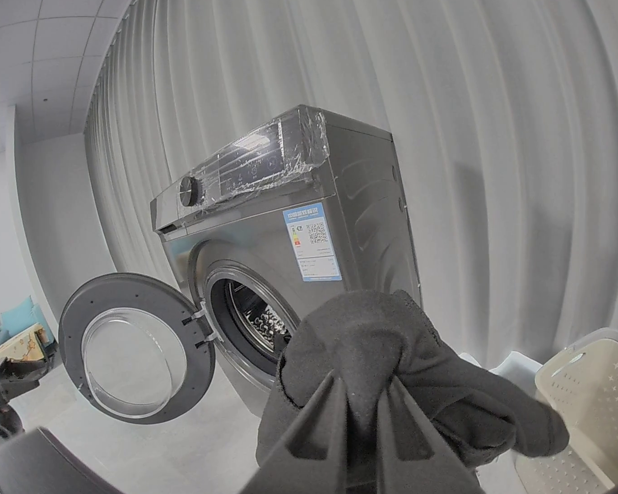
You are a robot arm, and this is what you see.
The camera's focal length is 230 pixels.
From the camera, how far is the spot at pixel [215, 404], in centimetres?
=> Its depth is about 92.2 cm.
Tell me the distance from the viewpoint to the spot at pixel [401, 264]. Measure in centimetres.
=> Depth: 52.4 cm.
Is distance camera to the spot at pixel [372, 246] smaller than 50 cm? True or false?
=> true
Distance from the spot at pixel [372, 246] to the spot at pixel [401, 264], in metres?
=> 0.182 m or so.
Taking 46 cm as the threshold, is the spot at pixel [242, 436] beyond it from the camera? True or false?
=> true
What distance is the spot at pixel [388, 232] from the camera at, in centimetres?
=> It's about 46.8 cm away.
